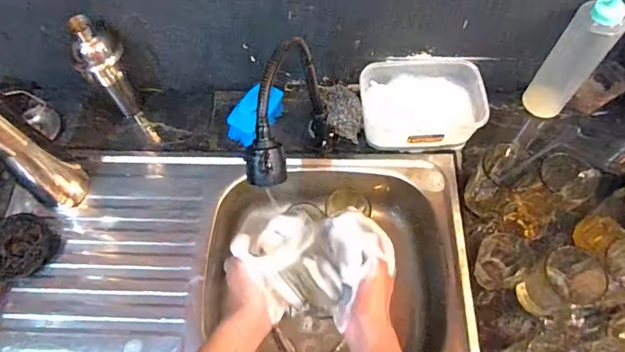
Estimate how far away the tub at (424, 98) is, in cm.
76.0
